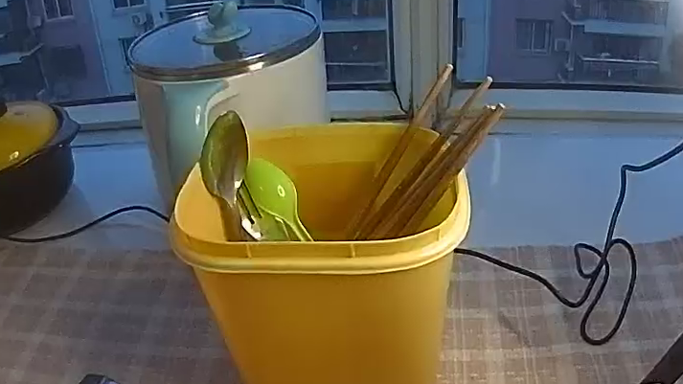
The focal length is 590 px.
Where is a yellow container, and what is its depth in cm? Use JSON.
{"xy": [328, 327], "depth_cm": 28.2}
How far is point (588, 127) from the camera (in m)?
0.626
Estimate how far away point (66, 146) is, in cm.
53.3
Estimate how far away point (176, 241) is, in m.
0.268
